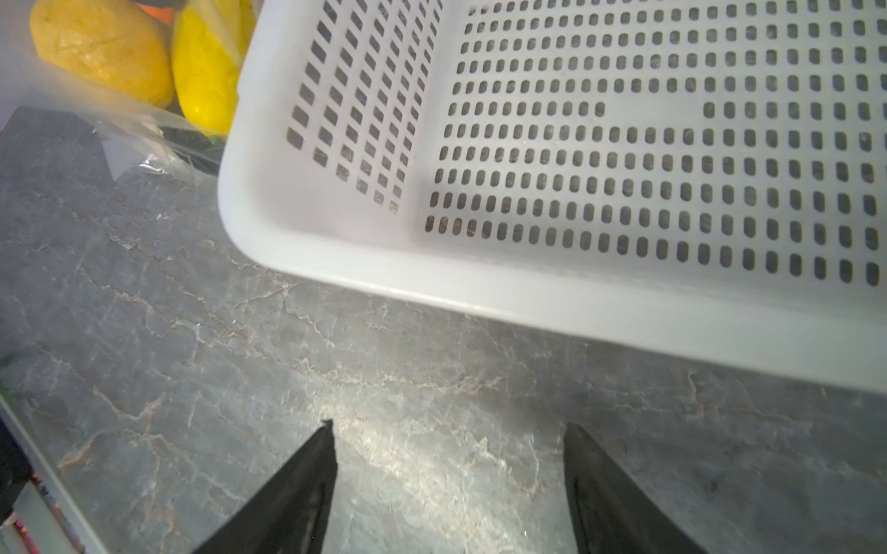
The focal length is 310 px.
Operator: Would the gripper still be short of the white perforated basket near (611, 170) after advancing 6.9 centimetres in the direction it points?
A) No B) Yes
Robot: B) Yes
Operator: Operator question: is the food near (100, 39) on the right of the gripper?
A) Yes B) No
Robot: B) No
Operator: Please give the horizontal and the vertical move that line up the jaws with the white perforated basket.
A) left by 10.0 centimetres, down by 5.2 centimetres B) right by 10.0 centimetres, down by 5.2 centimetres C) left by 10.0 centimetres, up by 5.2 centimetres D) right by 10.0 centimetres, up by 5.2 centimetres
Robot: D) right by 10.0 centimetres, up by 5.2 centimetres
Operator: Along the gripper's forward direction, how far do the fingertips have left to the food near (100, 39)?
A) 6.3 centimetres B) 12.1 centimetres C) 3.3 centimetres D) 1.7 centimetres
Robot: B) 12.1 centimetres
